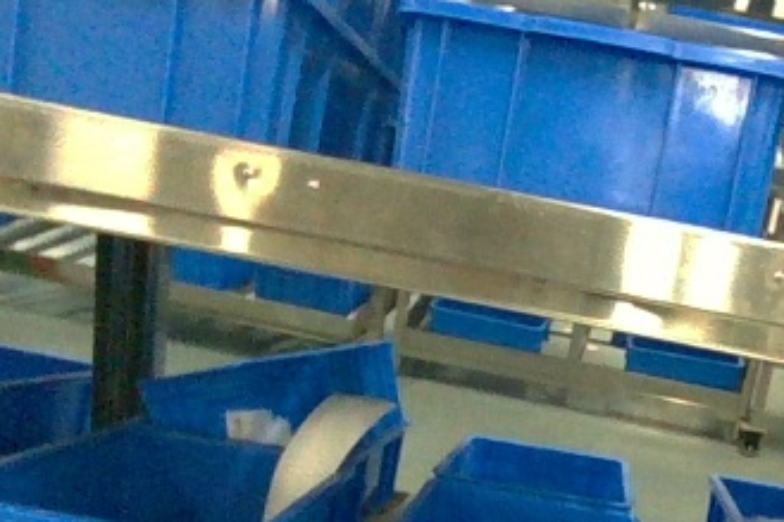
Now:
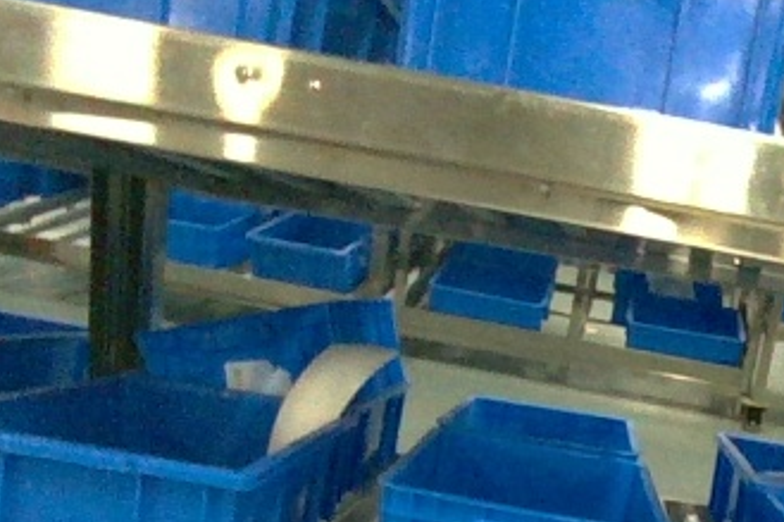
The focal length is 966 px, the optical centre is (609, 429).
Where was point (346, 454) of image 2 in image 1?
[345, 500]
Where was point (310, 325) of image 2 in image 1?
[311, 376]
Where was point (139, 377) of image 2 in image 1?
[141, 428]
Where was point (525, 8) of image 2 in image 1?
[518, 110]
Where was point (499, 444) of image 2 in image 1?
[494, 495]
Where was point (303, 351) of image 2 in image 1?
[303, 401]
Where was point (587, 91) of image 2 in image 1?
[578, 190]
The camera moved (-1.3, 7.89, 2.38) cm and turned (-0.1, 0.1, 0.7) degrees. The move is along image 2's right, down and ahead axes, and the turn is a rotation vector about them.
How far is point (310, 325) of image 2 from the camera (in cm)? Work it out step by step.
Match in image 1: (311, 376)
Lens distortion: small
Without the rotation = (311, 376) rotated by (0.1, -0.1, -0.7) degrees = (308, 378)
Parallax in y = 378 - 325 = 53 px
Pixels from centre = 378 - 429 = -51 px
Depth = (focal length × move down - pixels from centre × move ahead) / parallax = (966 × 7.89 - (-51) × 2.38) / 53 = (7621.74 - (-121.38)) / 53 = 7743.12 / 53 = 146.1 cm
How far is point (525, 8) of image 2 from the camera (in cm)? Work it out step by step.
Match in image 1: (518, 110)
Lens distortion: small
Without the rotation = (518, 110) rotated by (0.1, -0.1, -0.7) degrees = (512, 109)
Parallax in y = 109 - 8 = 101 px
Pixels from centre = 109 - 429 = -320 px
Depth = (focal length × move down - pixels from centre × move ahead) / parallax = (966 × 7.89 - (-320) × 2.38) / 101 = (7621.74 - (-761.6)) / 101 = 8383.34 / 101 = 83.0 cm
